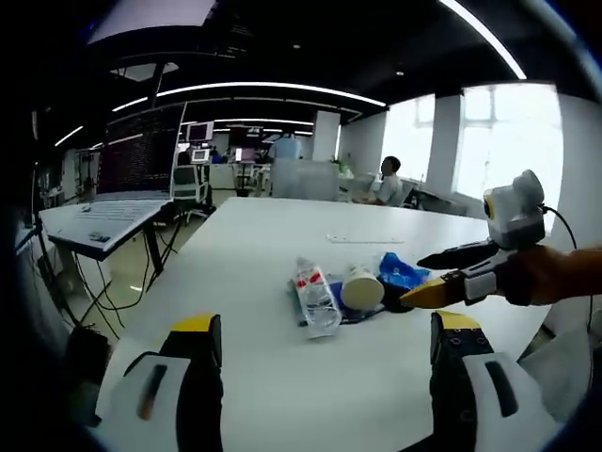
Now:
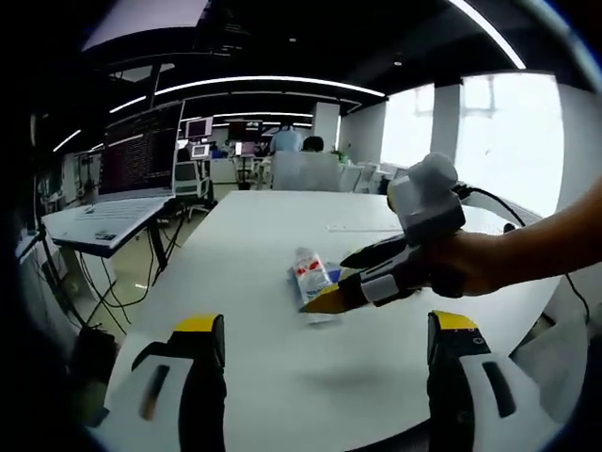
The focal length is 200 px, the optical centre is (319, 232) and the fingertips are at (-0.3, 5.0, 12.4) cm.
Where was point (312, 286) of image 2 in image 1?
[313, 299]
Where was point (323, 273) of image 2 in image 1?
[324, 286]
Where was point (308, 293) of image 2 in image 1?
[308, 306]
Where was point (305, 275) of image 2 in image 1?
[305, 288]
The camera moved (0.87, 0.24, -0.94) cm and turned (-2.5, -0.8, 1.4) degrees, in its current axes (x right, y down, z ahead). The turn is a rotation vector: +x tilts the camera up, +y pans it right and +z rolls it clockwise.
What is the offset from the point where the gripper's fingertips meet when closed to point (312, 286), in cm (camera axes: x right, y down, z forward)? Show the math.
Match in image 1: (313, 299)
Lens distortion: small
Without the rotation = (313, 299) rotated by (2.5, 0.8, -1.4) degrees = (317, 290)
Shift in x = 317 − 312 = 5 px, too small to triangulate
Estimated depth ≈ 32.5 cm
Right of the camera ≈ -1.2 cm
Down from the camera ≈ 9.0 cm
From the fingertips = (right, down, depth) − fingertips = (-1.2, 9.0, 32.5) − (-0.3, 5.0, 12.4) = (-0.9, 4.0, 20.1) cm
Between the fingers? no
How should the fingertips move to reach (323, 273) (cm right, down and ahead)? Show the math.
Match in image 1: (324, 286)
Lens distortion: small
Without the rotation = (324, 286) rotated by (2.5, 0.8, -1.4) degrees = (328, 277)
Shift in x = 328 − 323 = 5 px, too small to triangulate
Estimated depth ≈ 33.5 cm
Right of the camera = (x − centre x) × depth / focal length = (323 − 319) × 33.5 / 200 = 0.7 cm
Down from the camera = (y − centre y) × depth / focal length = (273 − 232) × 33.5 / 200 = 6.9 cm
From the fingertips = (right, down, depth) − fingertips = (0.7, 6.9, 33.5) − (-0.3, 5.0, 12.4) = (1.0, 1.9, 21.1) cm
Between the fingers? no
